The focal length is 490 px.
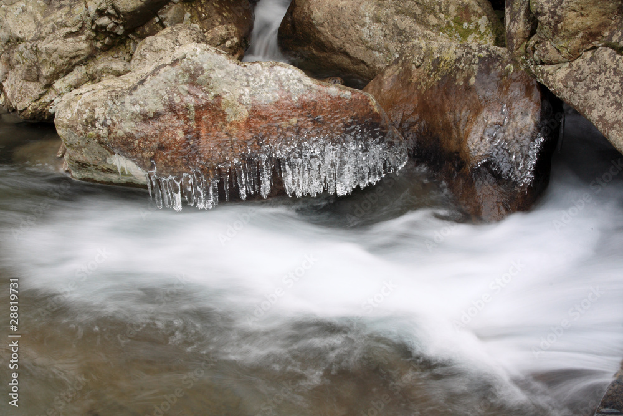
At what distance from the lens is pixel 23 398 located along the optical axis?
2.73m

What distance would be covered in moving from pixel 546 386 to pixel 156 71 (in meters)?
3.73

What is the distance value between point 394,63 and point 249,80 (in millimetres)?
1704

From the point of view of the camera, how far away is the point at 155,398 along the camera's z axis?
272 cm

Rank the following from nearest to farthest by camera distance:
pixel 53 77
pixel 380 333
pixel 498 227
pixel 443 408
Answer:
pixel 443 408, pixel 380 333, pixel 498 227, pixel 53 77

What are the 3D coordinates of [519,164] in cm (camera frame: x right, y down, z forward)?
(178, -37, 418)

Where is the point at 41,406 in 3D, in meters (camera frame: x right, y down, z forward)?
(-1.48, 1.09, 2.68)

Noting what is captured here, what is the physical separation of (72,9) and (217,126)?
3.32 meters

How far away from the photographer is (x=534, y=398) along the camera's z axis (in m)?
2.75

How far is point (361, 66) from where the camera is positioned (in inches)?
253

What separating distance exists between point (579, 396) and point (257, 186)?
9.53ft

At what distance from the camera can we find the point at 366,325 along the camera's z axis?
10.9 feet

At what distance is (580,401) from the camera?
106 inches

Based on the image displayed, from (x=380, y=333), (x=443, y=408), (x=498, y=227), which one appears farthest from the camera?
(x=498, y=227)

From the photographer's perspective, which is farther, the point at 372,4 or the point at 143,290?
the point at 372,4

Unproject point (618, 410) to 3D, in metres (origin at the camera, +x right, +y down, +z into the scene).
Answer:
(1.58, 1.04, 2.52)

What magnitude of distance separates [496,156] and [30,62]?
18.3 feet

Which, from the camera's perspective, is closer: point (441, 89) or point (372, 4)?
point (441, 89)

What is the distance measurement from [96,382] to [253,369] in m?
0.90

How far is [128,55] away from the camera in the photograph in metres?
6.29

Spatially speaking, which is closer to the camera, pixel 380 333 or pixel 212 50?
pixel 380 333

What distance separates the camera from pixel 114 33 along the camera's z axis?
6.17 metres

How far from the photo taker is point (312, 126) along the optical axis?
4.21 meters
